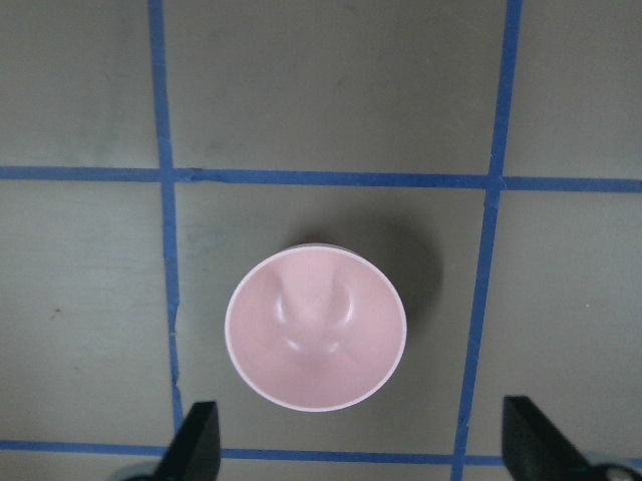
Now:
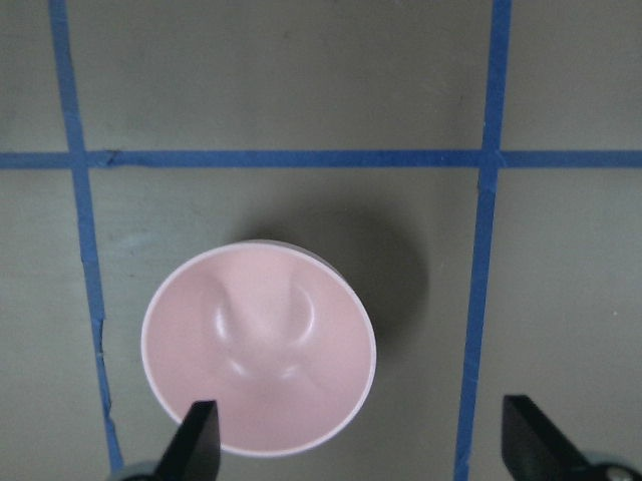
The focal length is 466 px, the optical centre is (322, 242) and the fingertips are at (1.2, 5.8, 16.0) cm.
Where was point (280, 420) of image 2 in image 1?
[324, 385]
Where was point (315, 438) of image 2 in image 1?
[353, 398]
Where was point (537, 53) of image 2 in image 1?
[534, 102]
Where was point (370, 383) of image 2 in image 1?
[400, 357]
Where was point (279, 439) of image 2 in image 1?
[324, 399]
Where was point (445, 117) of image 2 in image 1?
[461, 150]
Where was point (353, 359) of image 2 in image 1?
[385, 338]
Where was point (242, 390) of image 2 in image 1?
[293, 361]
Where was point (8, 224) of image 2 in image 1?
[105, 226]
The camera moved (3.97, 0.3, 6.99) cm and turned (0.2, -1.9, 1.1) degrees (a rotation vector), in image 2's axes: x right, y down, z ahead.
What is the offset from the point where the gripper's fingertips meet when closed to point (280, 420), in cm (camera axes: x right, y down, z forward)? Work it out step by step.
In image 1: (324, 385)
Lens distortion: small
Corrected for the turn = (324, 385) rotated by (-0.2, 1.9, -1.1) degrees = (342, 387)
Disparity in x = 342 - 280 = 62 px
Pixels from centre = 342 - 322 = 20 px
Depth = (focal length * move right - pixels from centre * move ahead) / disparity = (466 * 3.97 - 20 * 6.99) / 62 = (1850.02 - 139.8) / 62 = 1710.22 / 62 = 27.6 cm
Right of the camera = (x - centre x) * depth / focal length = (280 - 322) * 27.6 / 466 = -2.5 cm
Down from the camera = (y - centre y) * depth / focal length = (420 - 242) * 27.6 / 466 = 10.5 cm
From the fingertips = (right, down, depth) - fingertips = (-2.5, 10.5, 27.6) - (1.2, 5.8, 16.0) = (-3.7, 4.7, 11.6) cm
Between the fingers? no
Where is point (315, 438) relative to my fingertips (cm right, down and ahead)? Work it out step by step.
In image 1: (353, 398)
Lens distortion: small
Corrected for the turn = (353, 398) rotated by (-0.2, 1.9, -1.1) degrees = (372, 399)
Disparity in x = 372 - 315 = 57 px
Pixels from centre = 372 - 322 = 50 px
Depth = (focal length * move right - pixels from centre * move ahead) / disparity = (466 * 3.97 - 50 * 6.99) / 57 = (1850.02 - 349.5) / 57 = 1500.52 / 57 = 26.3 cm
Right of the camera = (x - centre x) * depth / focal length = (315 - 322) * 26.3 / 466 = -0.4 cm
Down from the camera = (y - centre y) * depth / focal length = (438 - 242) * 26.3 / 466 = 11.1 cm
From the fingertips = (right, down, depth) - fingertips = (-0.4, 11.1, 26.3) - (1.2, 5.8, 16.0) = (-1.6, 5.3, 10.3) cm
Between the fingers? no
